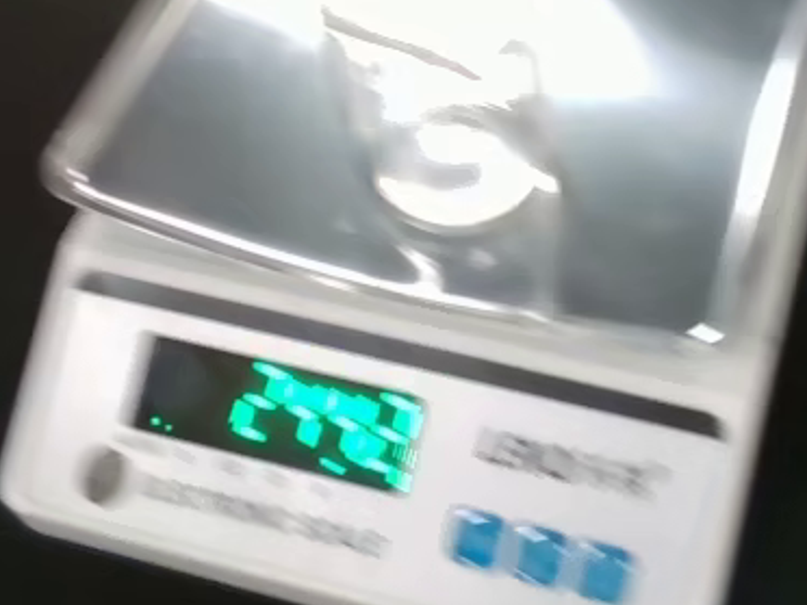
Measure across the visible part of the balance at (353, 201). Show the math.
Physical span ≈ 19.3 cm
Opposite edges: (57, 135), (789, 300)
Span in pixels = √((789 − 57)² + (300 − 135)²) = 750 px
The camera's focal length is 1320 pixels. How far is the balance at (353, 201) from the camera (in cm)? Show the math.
Depth = focal length × physical span ÷ span in pixels = 1320 × 19.3 ÷ 750 = 34.0 cm
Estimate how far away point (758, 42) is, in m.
0.362
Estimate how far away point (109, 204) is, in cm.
33.9
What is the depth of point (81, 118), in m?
0.351
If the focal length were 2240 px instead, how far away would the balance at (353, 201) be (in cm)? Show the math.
Depth = focal length × physical span ÷ span in pixels = 2240 × 19.3 ÷ 750 = 57.6 cm
